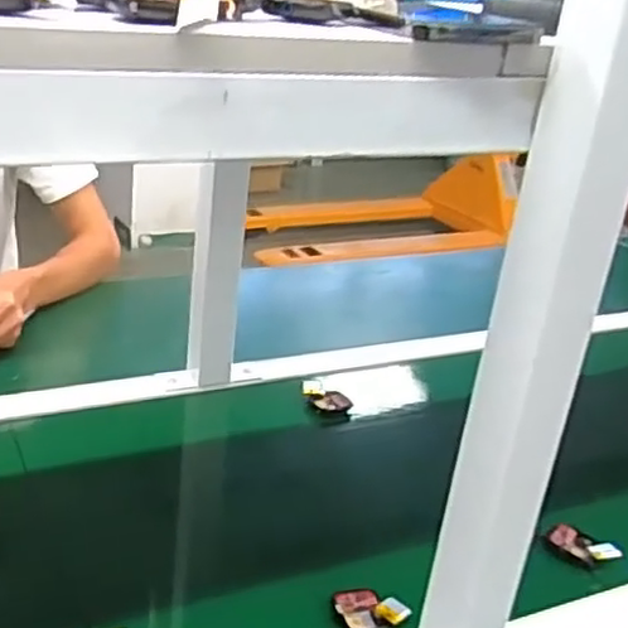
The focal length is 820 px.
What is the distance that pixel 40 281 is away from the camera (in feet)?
3.239

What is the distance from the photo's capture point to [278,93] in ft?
1.226

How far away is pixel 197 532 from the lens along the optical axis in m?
0.987

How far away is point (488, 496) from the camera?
51.9 cm

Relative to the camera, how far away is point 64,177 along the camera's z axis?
1.074 metres

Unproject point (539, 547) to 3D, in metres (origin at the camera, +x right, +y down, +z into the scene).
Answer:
(0.189, 0.200, 0.729)

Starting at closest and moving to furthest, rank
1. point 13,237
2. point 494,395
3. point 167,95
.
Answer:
point 167,95 → point 494,395 → point 13,237

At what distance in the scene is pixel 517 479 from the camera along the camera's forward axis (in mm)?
511

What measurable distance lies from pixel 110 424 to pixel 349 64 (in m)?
0.722

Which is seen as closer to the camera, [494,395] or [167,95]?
[167,95]

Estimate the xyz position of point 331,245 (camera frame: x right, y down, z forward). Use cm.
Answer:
(5.1, -24.2, 294.7)

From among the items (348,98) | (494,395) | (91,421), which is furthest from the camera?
(91,421)

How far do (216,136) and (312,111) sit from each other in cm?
5.1

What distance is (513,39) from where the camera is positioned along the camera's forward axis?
42.5 cm

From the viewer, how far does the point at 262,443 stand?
1.134m

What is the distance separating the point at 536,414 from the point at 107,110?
30.1 cm

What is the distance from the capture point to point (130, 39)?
33.4 centimetres

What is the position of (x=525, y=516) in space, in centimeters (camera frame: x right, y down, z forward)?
(12.8, 12.6, 52.8)

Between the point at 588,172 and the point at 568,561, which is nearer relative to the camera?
the point at 588,172

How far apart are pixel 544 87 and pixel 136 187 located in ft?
8.060

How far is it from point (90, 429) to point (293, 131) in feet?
2.327

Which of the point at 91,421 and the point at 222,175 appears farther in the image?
the point at 91,421

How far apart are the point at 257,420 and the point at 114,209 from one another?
205.0cm
